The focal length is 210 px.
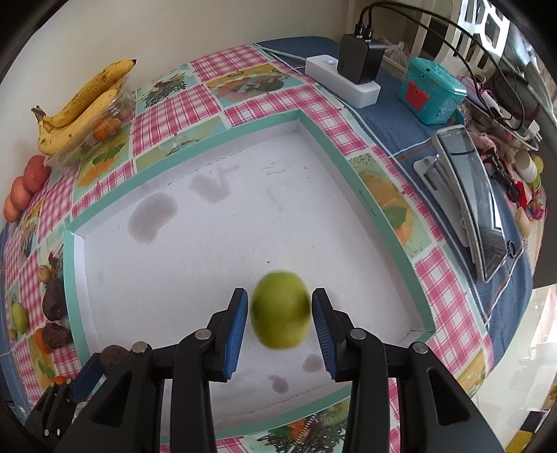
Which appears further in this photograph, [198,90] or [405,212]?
[198,90]

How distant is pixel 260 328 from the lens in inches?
4.68

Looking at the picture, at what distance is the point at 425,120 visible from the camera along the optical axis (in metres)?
0.216

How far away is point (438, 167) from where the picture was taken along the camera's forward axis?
0.179 meters

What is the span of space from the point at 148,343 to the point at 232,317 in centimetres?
11.8

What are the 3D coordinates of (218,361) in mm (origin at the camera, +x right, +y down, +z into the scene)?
(-22, 44, 66)

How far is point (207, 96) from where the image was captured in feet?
0.770

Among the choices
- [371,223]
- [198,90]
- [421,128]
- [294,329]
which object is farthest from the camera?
[198,90]

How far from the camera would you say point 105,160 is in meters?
0.210

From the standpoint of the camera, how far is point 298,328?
11.4cm

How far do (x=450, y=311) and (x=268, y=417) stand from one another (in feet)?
0.602

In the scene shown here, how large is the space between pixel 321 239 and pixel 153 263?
14.7 cm

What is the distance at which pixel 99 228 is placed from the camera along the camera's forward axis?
18.1 centimetres

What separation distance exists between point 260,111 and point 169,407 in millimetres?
317

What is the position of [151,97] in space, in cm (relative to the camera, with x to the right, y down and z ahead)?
(-21.9, -24.7, 26.2)

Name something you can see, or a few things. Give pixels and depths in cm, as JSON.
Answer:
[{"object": "blurry green fruit", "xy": [280, 309], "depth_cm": 11.1}]

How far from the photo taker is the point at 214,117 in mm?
214

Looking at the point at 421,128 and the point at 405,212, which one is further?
the point at 421,128
